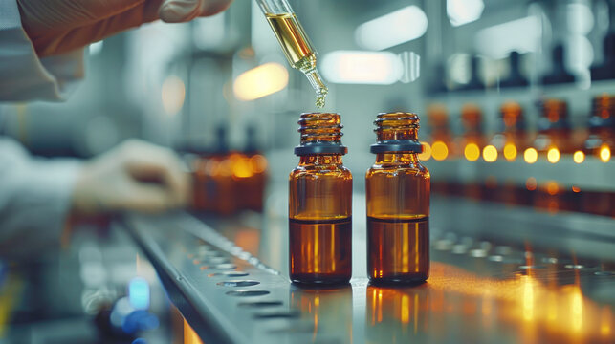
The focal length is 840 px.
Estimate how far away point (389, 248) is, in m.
0.329
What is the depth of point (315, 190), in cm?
33.1
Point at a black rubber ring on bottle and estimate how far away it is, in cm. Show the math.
Location: (320, 148)
Edges: (295, 149), (347, 148)
Size in pixels = √((347 − 295)² + (149 − 148)²) = 52 px
Real size ≈ 2.0 cm
Distance from the camera = focal length × real size ÷ size in pixels = 840 × 2.0 ÷ 52 = 32.3 cm
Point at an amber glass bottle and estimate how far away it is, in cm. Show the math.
Location: (319, 204)
Edges: (319, 113), (319, 283)
Size in pixels = 283 − 113 = 170 px
Real size ≈ 6.7 cm
Distance from the camera = focal length × real size ÷ size in pixels = 840 × 6.7 ÷ 170 = 33.1 cm
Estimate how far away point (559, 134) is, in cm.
48.2
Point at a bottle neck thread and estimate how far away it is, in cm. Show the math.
Location: (319, 134)
Edges: (300, 137), (340, 132)
Size in pixels = √((340 − 300)² + (137 − 132)²) = 40 px
Real size ≈ 1.6 cm
Distance from the camera = focal length × real size ÷ size in pixels = 840 × 1.6 ÷ 40 = 33.6 cm
